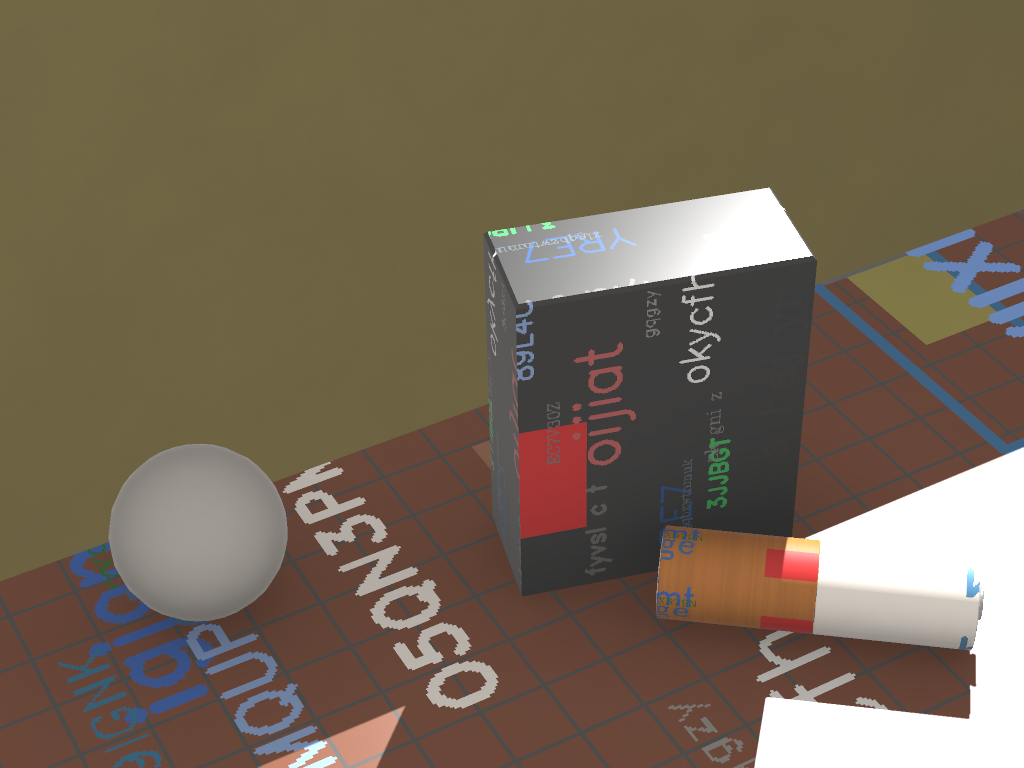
What's the distance from my viewpoint to the ball at pixel (198, 532)?
A: 22.9 centimeters B: 11.8 centimeters C: 44.6 centimeters
Answer: C: 44.6 centimeters
What's the distance from my viewpoint to the battery at pixel (820, 587)?
A: 92.7 centimeters B: 45.1 centimeters C: 22.0 centimeters
Answer: B: 45.1 centimeters
What's the distance from my viewpoint to the box at pixel (644, 381)?
A: 44.4 centimeters B: 88.6 centimeters
Answer: A: 44.4 centimeters
What's the distance from my viewpoint to the surface at (169, 382)?
A: 70.2 centimeters B: 130.8 centimeters
Answer: A: 70.2 centimeters
What's the distance from my viewpoint to the surface at (829, 303)?
A: 56.2 centimeters B: 28.4 centimeters
Answer: A: 56.2 centimeters
What's the distance from my viewpoint to the surface at (166, 472)?
A: 18.9 centimeters B: 12.2 centimeters C: 45.2 centimeters D: 29.2 centimeters
Answer: C: 45.2 centimeters
